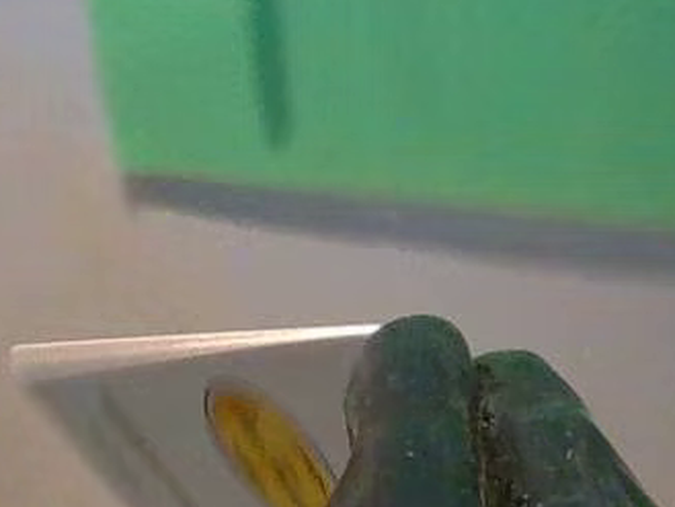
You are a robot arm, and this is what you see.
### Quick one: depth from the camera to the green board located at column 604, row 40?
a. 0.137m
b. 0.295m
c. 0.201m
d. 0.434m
d. 0.434m

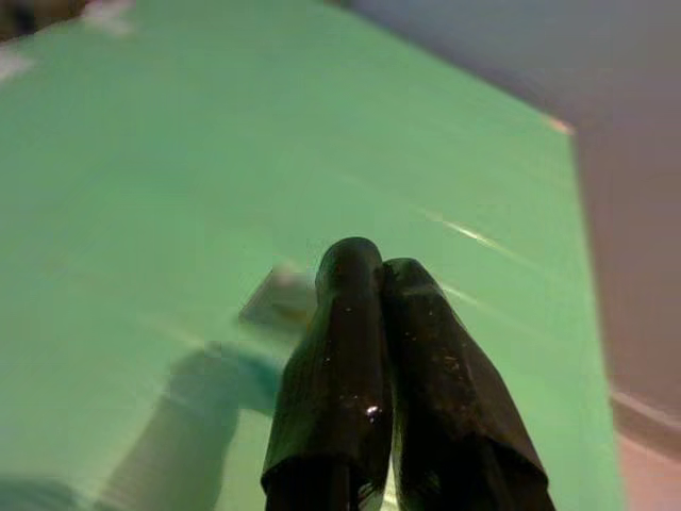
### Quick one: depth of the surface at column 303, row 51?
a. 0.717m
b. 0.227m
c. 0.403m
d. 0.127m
c. 0.403m

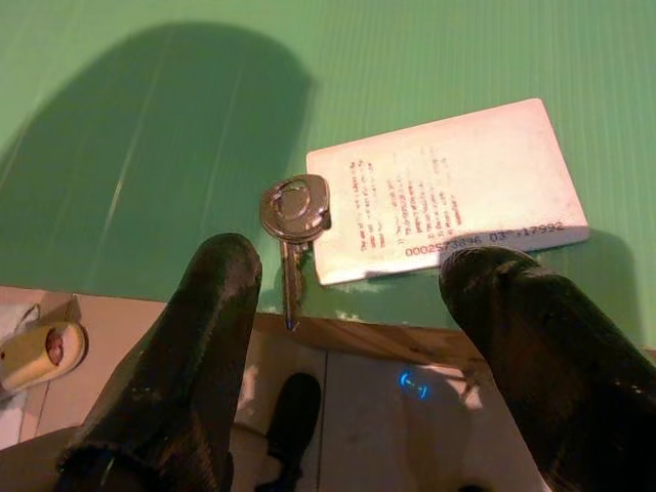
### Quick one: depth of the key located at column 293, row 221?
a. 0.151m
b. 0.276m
a. 0.151m

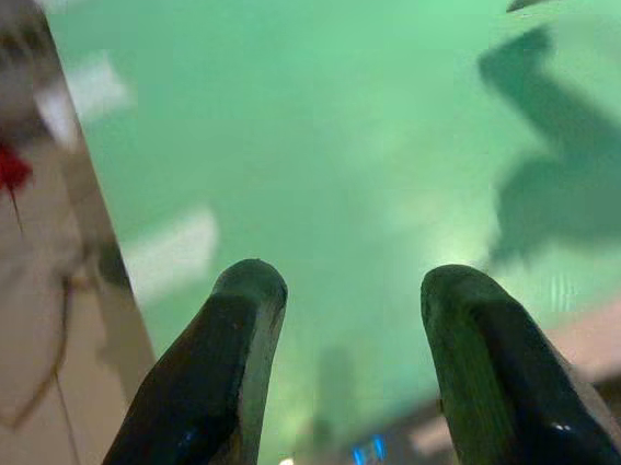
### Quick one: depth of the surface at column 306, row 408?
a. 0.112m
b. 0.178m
b. 0.178m

